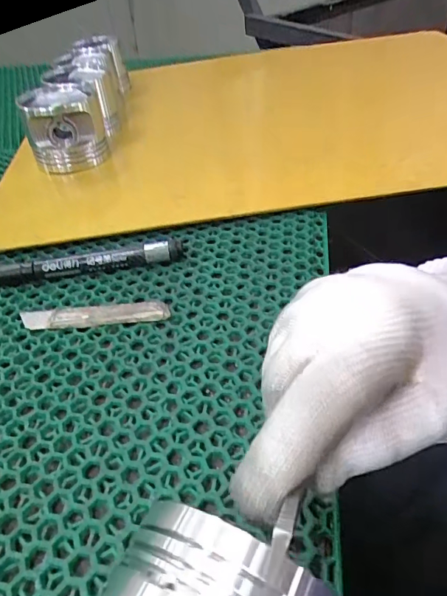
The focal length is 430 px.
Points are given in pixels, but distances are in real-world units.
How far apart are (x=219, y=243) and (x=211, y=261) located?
0.90 inches

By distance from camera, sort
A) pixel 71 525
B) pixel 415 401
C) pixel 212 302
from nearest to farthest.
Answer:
pixel 415 401 < pixel 71 525 < pixel 212 302

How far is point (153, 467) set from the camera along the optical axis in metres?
0.22

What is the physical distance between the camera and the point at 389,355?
0.448 feet

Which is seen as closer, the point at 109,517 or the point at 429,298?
the point at 429,298

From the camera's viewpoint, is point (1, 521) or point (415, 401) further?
point (1, 521)

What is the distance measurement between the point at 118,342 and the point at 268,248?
0.14 m

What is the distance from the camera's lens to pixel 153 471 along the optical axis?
0.22m

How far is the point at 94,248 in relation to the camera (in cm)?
35.7

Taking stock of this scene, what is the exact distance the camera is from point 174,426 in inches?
9.21

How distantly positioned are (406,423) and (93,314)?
0.712 ft

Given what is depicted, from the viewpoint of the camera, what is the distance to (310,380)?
0.14 metres

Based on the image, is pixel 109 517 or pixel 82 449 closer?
pixel 109 517

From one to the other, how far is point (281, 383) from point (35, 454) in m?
0.15

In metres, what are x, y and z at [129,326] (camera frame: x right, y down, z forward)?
(-0.064, 0.019, 0.289)

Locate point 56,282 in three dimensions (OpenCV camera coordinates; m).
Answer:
(-0.129, -0.012, 0.328)

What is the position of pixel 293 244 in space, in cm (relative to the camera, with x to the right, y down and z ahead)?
(5.5, -4.2, 33.6)

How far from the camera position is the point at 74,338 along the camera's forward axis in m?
0.29

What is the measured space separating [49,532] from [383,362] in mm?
175

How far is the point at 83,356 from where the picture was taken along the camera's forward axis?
272 mm

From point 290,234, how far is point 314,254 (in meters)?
0.03

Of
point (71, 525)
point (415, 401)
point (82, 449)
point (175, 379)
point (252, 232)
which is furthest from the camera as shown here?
point (252, 232)

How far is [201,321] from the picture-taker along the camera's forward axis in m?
0.29
